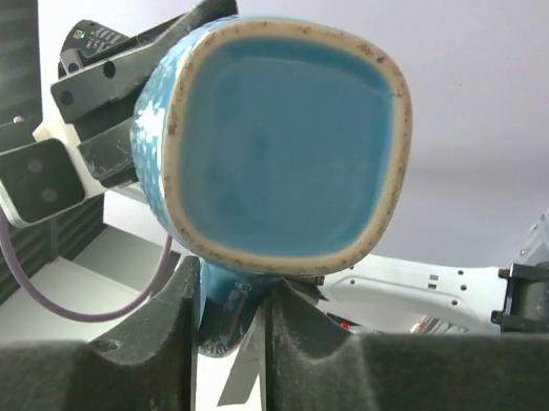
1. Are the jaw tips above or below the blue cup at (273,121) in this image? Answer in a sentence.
The jaw tips appear below the blue cup at (273,121) in the image.
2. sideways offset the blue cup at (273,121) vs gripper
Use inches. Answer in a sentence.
Relative to the jaws, the side-to-side position of the blue cup is 0.4 in to the right.
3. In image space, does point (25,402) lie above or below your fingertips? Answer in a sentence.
In the image, point (25,402) is below the fingertips.
